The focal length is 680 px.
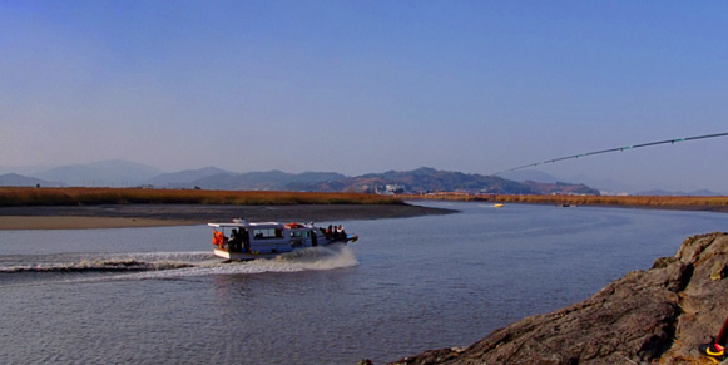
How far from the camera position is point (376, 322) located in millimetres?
18240

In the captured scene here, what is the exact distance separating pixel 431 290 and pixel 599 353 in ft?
49.3

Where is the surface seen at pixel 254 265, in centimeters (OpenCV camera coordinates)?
(-517, 408, 3418)

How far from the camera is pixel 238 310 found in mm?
21486

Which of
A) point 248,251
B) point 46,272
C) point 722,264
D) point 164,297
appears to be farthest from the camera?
point 248,251

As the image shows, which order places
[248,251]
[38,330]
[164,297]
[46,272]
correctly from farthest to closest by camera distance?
[248,251], [46,272], [164,297], [38,330]

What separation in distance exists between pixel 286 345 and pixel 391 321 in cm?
333

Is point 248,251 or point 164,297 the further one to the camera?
point 248,251

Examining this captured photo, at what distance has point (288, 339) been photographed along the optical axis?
661 inches

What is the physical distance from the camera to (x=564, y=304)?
63.8ft

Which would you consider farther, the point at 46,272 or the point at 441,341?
the point at 46,272

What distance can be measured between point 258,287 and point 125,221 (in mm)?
40466

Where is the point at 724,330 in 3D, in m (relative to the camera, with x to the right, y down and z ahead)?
(3.70, 1.51, 6.48)

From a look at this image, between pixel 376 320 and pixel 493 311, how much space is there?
329cm

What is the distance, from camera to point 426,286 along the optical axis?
24535mm

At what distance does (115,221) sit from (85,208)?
1891cm

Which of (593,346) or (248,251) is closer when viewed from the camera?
(593,346)

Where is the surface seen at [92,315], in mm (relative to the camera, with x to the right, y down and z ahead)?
(-7685, 3873, 20805)

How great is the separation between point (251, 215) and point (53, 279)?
164 feet

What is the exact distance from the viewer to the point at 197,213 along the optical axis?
252 ft

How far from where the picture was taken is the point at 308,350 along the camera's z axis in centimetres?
1535

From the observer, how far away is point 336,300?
74.5ft

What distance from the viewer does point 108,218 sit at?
65953 mm
